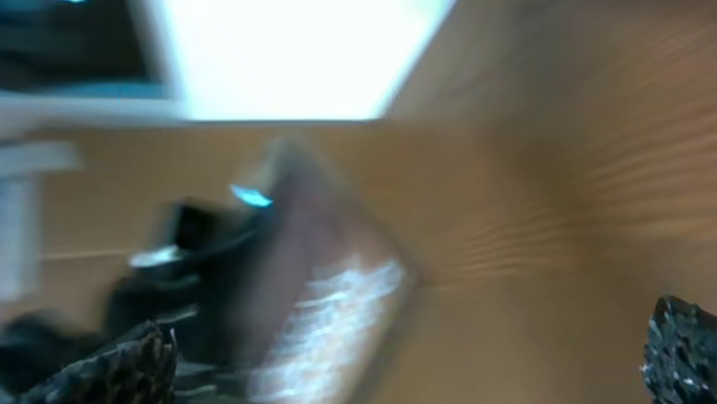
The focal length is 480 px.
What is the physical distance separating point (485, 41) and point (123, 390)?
0.511 meters

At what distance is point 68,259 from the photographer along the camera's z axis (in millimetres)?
804

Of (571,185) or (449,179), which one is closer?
(571,185)

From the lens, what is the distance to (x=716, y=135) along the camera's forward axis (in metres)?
0.263

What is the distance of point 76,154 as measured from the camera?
84.1cm

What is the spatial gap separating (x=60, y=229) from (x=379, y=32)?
23.91 inches

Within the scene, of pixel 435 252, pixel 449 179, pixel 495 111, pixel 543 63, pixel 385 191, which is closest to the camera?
pixel 543 63

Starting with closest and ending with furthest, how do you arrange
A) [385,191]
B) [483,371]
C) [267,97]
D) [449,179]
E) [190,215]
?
[190,215]
[483,371]
[449,179]
[267,97]
[385,191]

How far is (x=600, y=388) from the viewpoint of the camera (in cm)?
37.2

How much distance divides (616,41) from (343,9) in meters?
0.357

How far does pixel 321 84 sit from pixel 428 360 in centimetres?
46.9

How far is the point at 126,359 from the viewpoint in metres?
0.084

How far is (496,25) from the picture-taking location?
0.487 meters

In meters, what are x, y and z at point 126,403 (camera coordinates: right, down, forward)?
(-0.039, 0.034, 0.086)

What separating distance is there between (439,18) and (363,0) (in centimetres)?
11.1

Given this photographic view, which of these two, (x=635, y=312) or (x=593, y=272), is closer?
(x=635, y=312)

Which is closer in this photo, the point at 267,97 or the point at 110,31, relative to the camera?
the point at 110,31

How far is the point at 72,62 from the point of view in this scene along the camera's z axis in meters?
0.793

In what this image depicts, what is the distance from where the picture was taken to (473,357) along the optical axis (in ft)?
1.902

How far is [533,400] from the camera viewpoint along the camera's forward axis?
1.522 ft

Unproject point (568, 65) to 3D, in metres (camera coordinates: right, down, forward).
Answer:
(0.178, -0.116, 0.382)

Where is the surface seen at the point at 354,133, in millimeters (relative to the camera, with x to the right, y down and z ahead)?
(-5, -135, 938)

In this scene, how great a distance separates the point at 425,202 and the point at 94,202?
55.6 cm
